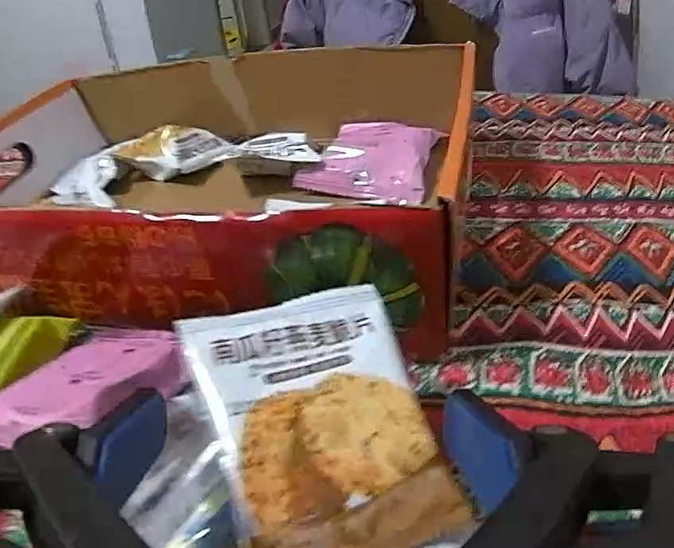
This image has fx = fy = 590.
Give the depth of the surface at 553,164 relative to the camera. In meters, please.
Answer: About 0.356 m
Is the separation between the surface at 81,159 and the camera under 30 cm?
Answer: Nope
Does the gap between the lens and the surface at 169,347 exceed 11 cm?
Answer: Yep
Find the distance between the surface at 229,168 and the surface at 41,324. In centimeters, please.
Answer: About 18.9 cm
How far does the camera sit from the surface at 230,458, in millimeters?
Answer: About 147 mm
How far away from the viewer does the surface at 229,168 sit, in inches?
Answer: About 15.7 in
